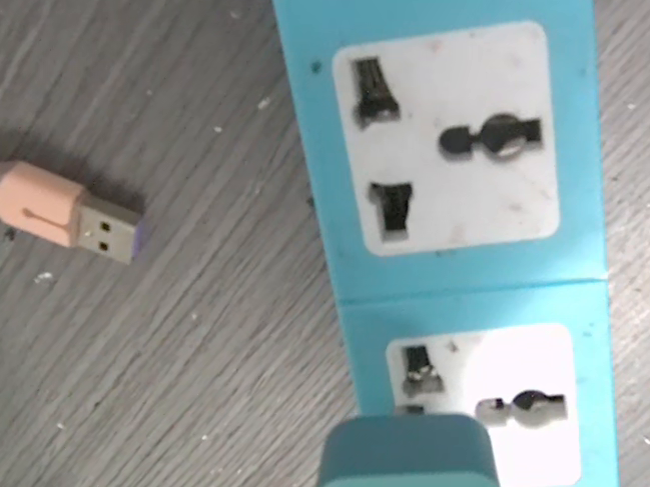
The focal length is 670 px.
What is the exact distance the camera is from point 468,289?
108mm

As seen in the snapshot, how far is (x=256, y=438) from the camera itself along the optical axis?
6.96 inches

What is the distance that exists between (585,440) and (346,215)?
0.190ft

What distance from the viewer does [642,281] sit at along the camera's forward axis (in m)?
0.14

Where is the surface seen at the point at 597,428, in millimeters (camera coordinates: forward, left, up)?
(115, -49, -31)

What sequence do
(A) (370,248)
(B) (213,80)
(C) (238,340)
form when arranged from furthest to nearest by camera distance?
1. (C) (238,340)
2. (B) (213,80)
3. (A) (370,248)

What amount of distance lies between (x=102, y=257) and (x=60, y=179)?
19mm

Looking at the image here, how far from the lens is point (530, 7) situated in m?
0.09

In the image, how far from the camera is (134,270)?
16.5 cm

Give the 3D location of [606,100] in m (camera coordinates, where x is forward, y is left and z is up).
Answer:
(0.125, -0.056, 0.027)

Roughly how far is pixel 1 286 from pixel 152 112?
5.8cm

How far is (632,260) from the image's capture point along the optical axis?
0.14 m

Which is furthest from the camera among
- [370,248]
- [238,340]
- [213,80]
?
[238,340]

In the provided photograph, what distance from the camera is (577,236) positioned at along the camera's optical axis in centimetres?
9.9

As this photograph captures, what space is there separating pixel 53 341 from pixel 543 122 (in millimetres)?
132

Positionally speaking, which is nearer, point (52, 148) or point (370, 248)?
point (370, 248)

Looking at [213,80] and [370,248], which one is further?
[213,80]

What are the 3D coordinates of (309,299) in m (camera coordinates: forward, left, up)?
(0.158, 0.002, -0.012)

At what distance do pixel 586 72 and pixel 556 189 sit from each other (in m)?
0.02

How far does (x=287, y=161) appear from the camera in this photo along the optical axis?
5.76 inches

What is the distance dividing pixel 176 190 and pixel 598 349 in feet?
0.31

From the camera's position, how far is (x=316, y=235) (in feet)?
0.50
